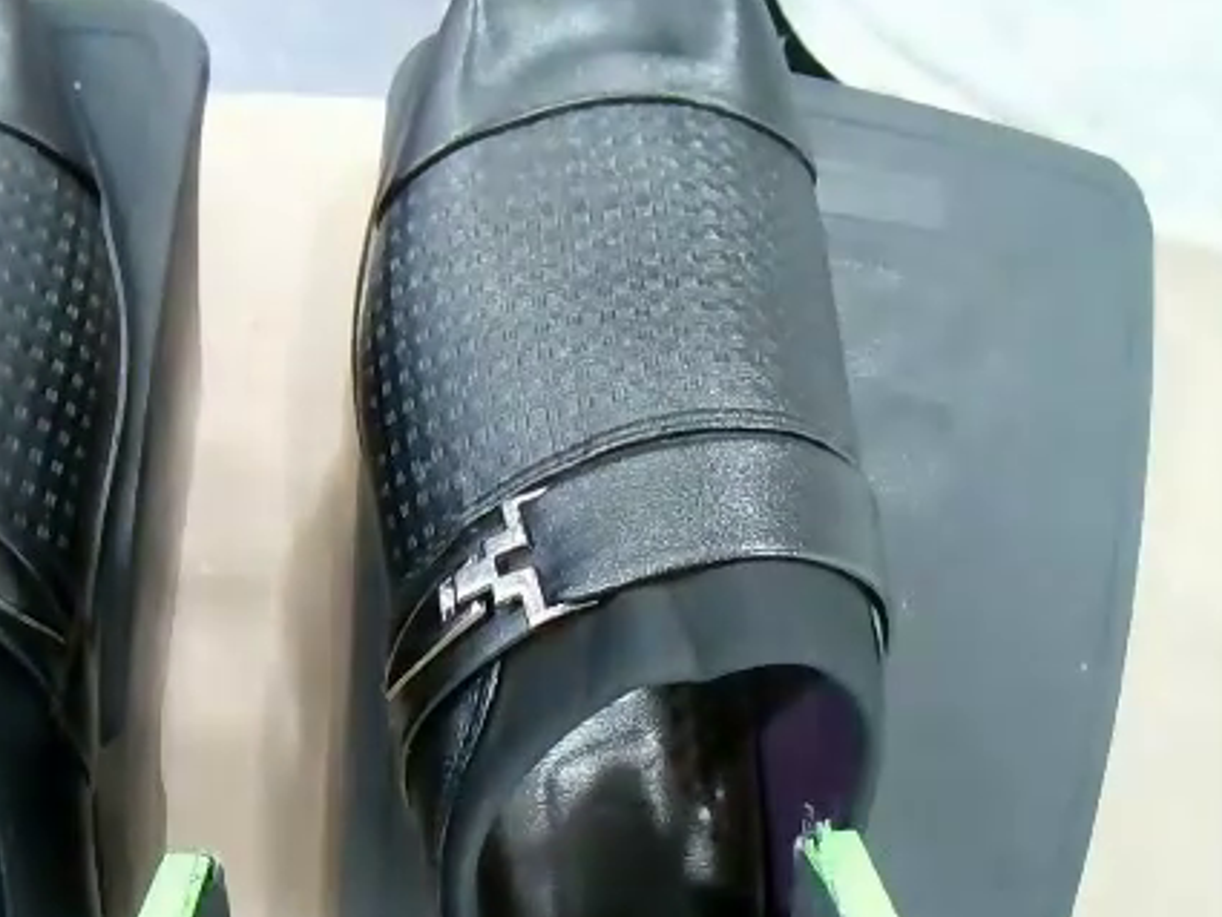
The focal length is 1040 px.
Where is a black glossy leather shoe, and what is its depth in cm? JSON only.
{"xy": [628, 498], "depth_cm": 15.3}
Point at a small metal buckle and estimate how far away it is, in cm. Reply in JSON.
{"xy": [481, 584], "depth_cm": 16.0}
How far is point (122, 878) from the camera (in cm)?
22.4
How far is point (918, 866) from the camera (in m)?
0.255
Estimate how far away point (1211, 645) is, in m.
0.354
